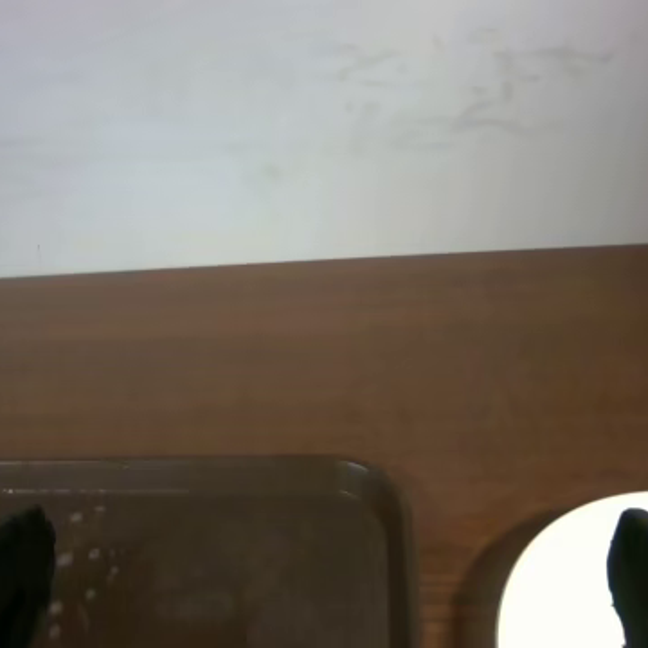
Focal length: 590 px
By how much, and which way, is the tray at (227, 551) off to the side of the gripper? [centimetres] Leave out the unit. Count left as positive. +5.3
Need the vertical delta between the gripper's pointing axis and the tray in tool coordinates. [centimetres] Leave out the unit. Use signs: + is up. -16.5
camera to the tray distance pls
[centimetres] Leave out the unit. 30.5
